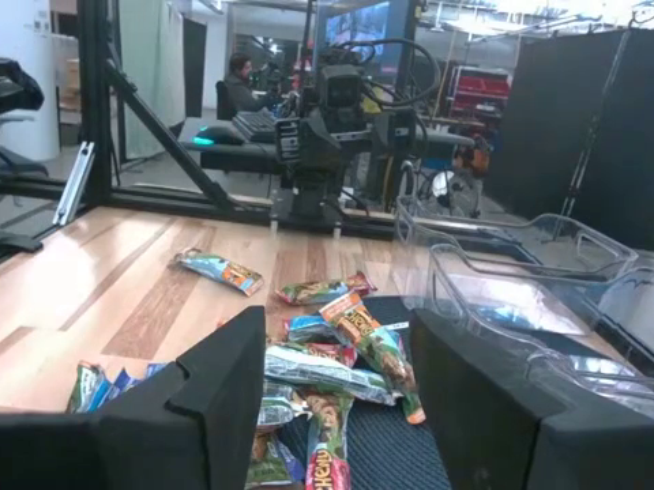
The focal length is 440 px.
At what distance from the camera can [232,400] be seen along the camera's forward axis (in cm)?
7.2

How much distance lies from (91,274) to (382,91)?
1.475 feet

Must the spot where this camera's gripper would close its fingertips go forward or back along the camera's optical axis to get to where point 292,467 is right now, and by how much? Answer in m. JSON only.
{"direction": "forward", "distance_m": 0.174}

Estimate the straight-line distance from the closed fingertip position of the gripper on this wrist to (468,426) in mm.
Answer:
40

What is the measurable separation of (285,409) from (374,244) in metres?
0.486

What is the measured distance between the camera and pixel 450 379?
8.5 centimetres

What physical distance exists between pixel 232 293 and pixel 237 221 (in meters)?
0.270

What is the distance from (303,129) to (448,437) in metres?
0.504

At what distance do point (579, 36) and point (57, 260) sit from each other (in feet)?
14.619

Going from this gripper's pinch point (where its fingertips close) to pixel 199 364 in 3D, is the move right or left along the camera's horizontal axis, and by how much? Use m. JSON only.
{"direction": "left", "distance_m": 0.024}

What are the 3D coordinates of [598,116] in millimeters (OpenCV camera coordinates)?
(2133, -1013, 3623)

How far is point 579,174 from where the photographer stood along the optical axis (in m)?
3.763

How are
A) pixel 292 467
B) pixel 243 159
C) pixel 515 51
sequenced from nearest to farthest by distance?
1. pixel 292 467
2. pixel 243 159
3. pixel 515 51

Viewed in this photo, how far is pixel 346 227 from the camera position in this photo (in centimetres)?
77.8

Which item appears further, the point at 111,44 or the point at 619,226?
the point at 619,226

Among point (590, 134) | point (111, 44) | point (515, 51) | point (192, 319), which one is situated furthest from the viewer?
point (515, 51)

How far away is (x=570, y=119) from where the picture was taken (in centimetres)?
381.8

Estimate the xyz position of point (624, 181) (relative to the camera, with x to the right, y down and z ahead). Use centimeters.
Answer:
(237.4, -50.6, 369.0)

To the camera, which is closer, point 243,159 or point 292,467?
point 292,467

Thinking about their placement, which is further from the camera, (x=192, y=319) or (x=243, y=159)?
(x=243, y=159)

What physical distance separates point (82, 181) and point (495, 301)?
2.118 ft

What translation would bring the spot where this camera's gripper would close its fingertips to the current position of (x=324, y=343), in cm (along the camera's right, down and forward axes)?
(-0.5, 7.3, 30.3)

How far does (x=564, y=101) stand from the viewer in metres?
3.907

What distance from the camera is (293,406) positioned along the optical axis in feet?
1.001

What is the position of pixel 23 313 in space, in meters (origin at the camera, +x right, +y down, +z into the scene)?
(-0.297, 0.068, 0.411)

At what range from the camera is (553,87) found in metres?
4.053

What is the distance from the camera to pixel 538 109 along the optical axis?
4.195 meters
